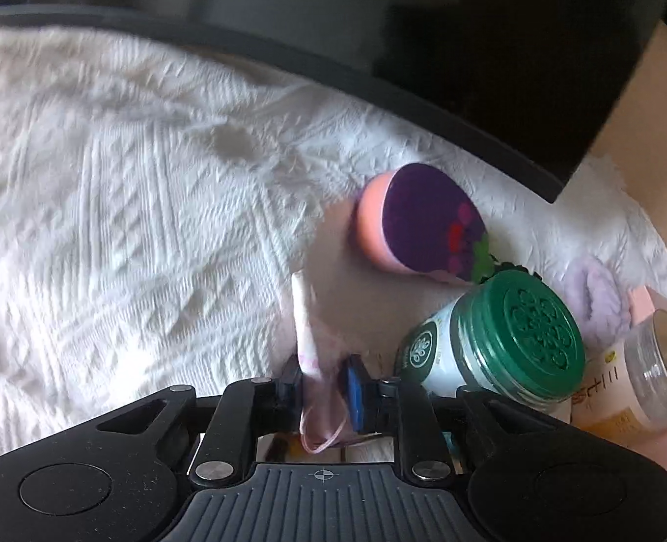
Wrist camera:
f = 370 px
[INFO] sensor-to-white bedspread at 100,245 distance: 5.5 in.
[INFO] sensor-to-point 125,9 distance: 7.3 in.
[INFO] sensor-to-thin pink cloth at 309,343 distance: 5.0 in.
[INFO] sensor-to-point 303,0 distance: 6.9 in.
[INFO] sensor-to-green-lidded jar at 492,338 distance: 4.9 in.
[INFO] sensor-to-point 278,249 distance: 6.4 in.
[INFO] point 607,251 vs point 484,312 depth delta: 6.1 in.
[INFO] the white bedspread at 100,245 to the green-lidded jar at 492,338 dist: 6.6 in.
